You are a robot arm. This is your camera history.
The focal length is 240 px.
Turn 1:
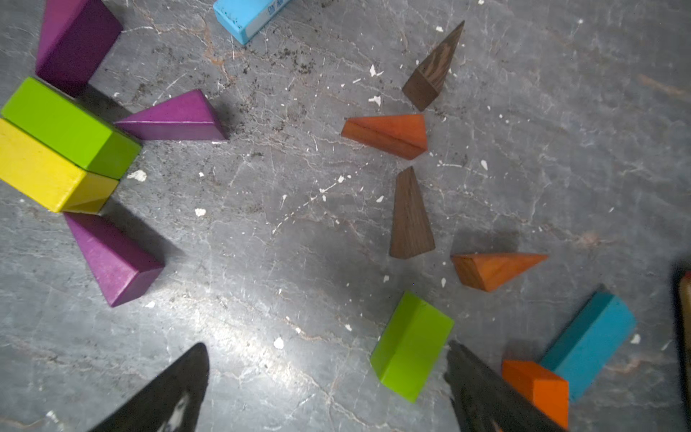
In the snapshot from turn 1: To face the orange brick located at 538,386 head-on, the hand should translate 0.152 m right and 0.097 m down.
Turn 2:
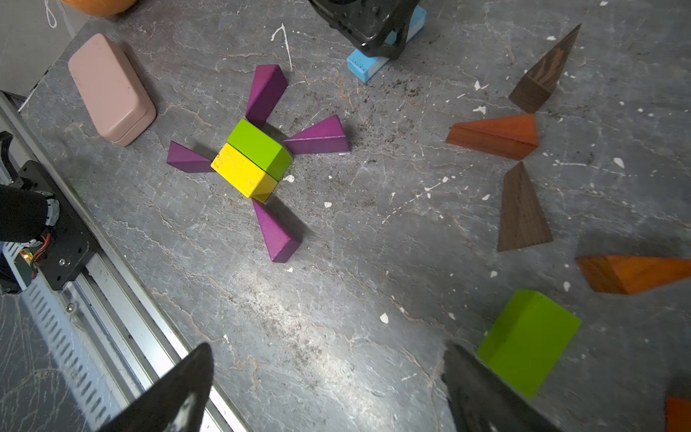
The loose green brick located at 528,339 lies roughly 0.151 m from the fingertips.
